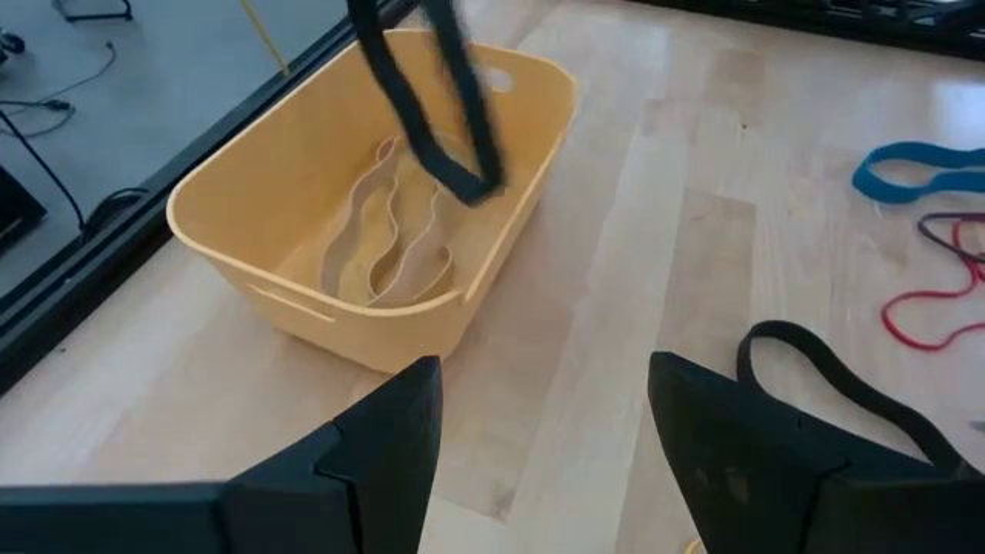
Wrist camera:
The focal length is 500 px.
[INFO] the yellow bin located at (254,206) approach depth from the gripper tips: 0.167 metres.
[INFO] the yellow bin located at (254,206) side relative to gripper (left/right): Left.
